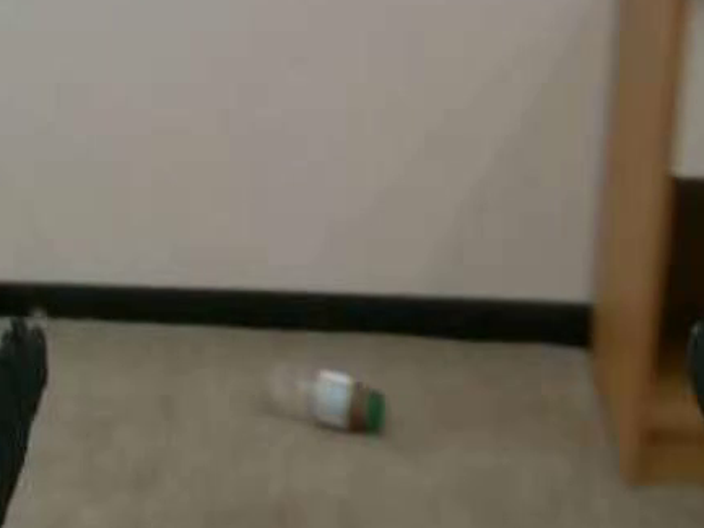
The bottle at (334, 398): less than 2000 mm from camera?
Yes
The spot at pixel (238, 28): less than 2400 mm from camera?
Yes
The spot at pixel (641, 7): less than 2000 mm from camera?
Yes
